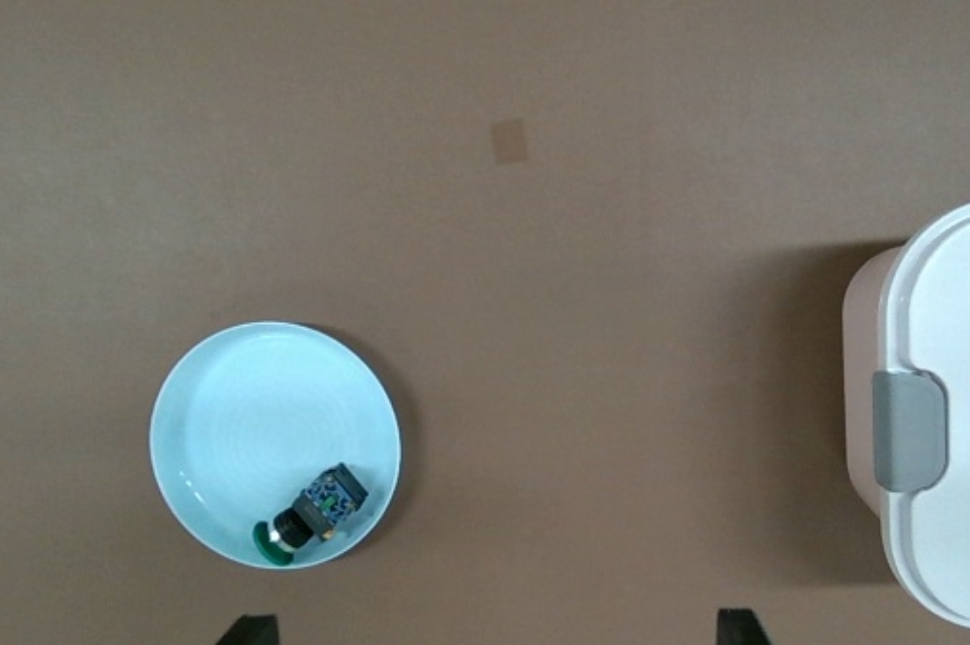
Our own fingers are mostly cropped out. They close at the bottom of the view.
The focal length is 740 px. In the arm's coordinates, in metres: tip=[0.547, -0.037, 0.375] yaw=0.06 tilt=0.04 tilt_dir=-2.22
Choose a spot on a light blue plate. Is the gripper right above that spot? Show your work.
Light blue plate: pixel (270, 403)
Going straight down, the gripper lands at: (551, 367)
Gap right in the image ~ -0.210 m
Gap up in the image ~ -0.023 m
Image right, in the arm's axes = (cos(yaw), sin(yaw)) = (cos(0.06), sin(0.06)) = (0.998, 0.060)
Image up, in the arm's axes = (-sin(yaw), cos(yaw)) = (-0.060, 0.998)
Move = gap right * image right + gap up * image up = -0.210 * (0.998, 0.060) + (-0.023) * (-0.060, 0.998) = (-0.208, -0.036) m
New position = tip + move = (0.547, -0.037) + (-0.208, -0.036) = (0.339, -0.073) m
Distance to move = sqrt((-0.208)**2 + (-0.036)**2) = 0.211 m
Lined up (within 0.02 m)? 0.211 >= 0.02, so no
